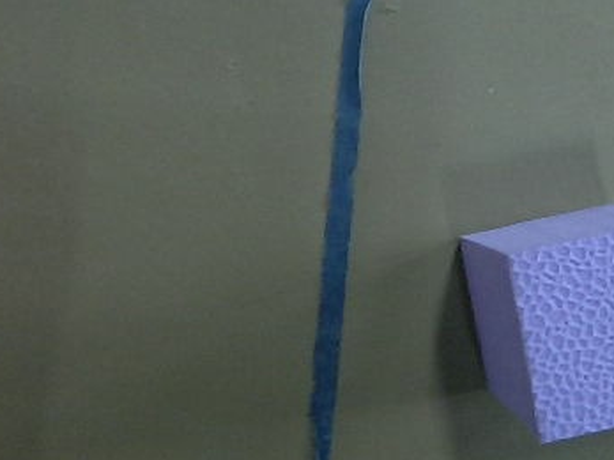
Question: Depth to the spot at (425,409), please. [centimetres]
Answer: 32.1 centimetres

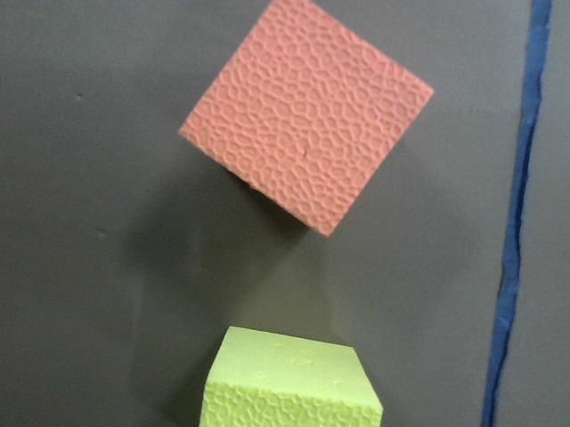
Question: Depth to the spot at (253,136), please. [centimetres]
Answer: 13.3 centimetres

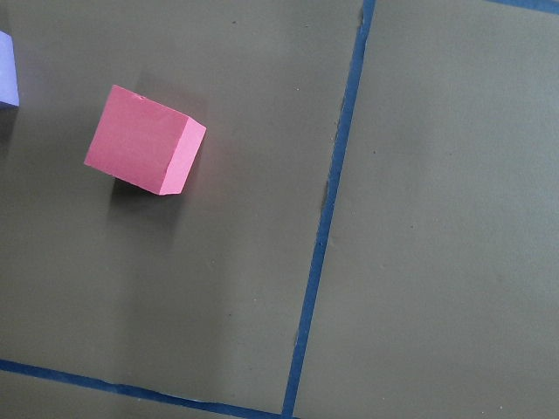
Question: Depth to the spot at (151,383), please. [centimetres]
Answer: 36.3 centimetres

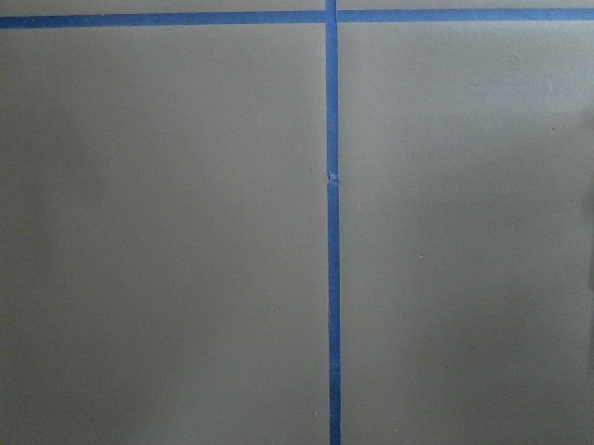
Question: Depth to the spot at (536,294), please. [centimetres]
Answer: 38.3 centimetres

